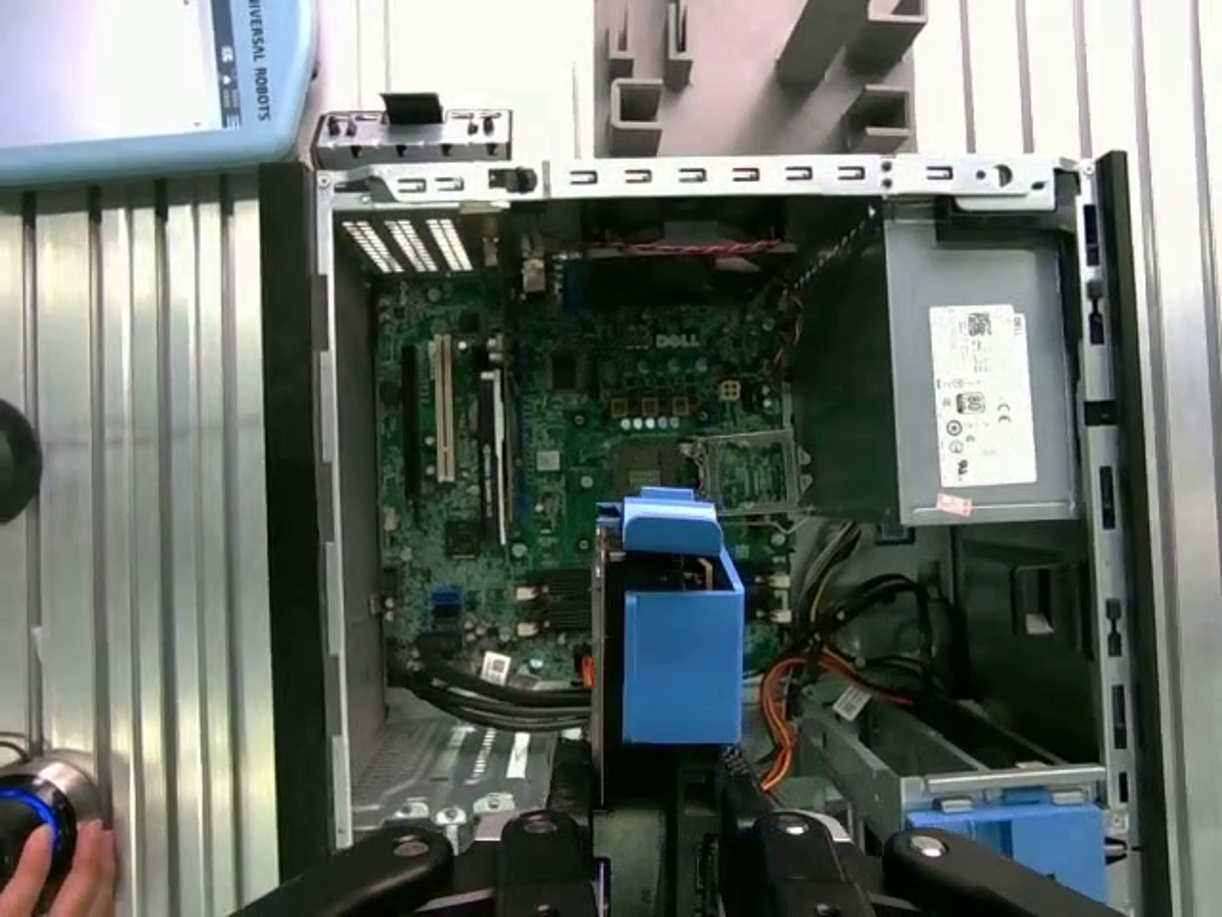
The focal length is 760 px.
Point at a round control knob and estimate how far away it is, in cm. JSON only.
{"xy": [20, 440], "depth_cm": 44.8}
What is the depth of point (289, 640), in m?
0.290
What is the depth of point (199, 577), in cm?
45.5
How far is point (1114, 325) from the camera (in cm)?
31.5
